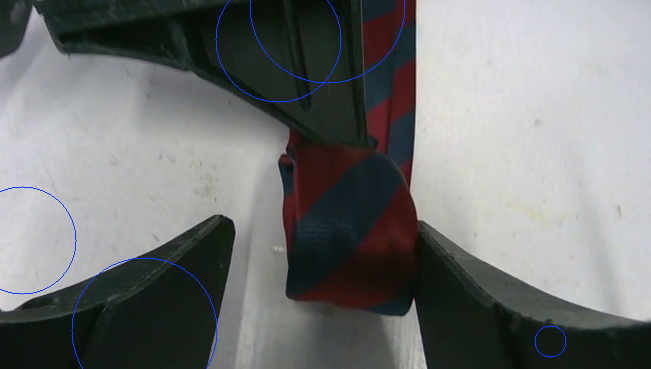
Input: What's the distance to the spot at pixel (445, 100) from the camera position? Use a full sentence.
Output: The spot at pixel (445, 100) lies at roughly 21.6cm from the camera.
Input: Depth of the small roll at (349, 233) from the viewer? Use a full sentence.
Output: The distance from the camera to the small roll at (349, 233) is 13.1cm.
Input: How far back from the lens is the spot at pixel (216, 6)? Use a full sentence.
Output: The distance between the camera and the spot at pixel (216, 6) comes out to 14.2cm.
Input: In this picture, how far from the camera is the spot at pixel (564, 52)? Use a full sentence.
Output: The camera is separated from the spot at pixel (564, 52) by 23.6cm.
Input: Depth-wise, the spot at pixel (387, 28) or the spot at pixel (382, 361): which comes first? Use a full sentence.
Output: Comparing the spot at pixel (387, 28) with the spot at pixel (382, 361), the nearer to the camera is the spot at pixel (382, 361).
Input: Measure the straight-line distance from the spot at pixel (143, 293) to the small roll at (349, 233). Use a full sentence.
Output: The 3D distance between the spot at pixel (143, 293) and the small roll at (349, 233) comes to 6.5cm.
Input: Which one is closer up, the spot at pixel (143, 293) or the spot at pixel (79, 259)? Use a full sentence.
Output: Checking the spot at pixel (143, 293) against the spot at pixel (79, 259), the one with less depth is the spot at pixel (143, 293).
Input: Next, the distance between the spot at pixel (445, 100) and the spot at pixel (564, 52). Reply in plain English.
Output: Straight-line distance, the spot at pixel (445, 100) to the spot at pixel (564, 52): 8.4cm.
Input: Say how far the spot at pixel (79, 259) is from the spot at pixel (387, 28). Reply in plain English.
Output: Straight-line distance, the spot at pixel (79, 259) to the spot at pixel (387, 28): 17.7cm.
